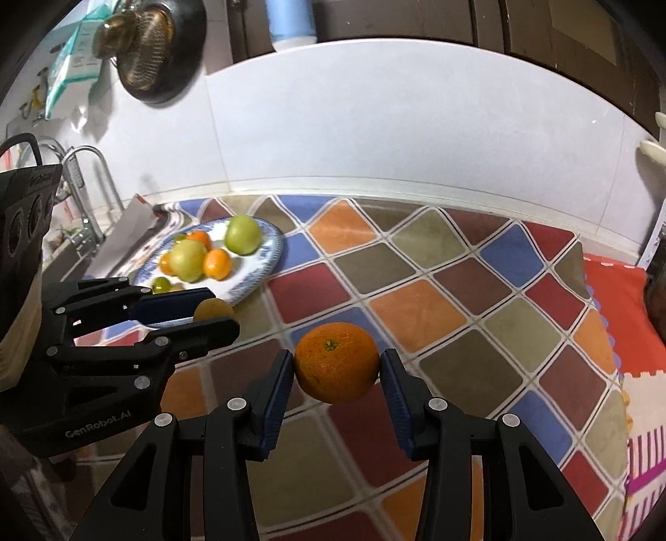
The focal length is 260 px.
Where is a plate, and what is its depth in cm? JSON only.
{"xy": [270, 253], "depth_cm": 28.5}
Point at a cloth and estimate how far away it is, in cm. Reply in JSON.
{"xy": [458, 291], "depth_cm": 23.4}
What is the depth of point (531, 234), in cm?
24.3
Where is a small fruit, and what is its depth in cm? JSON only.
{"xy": [212, 310], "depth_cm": 13.6}
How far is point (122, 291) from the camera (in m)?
0.12
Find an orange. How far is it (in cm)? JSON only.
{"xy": [336, 361], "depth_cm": 10.4}
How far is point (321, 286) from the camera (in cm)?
25.7
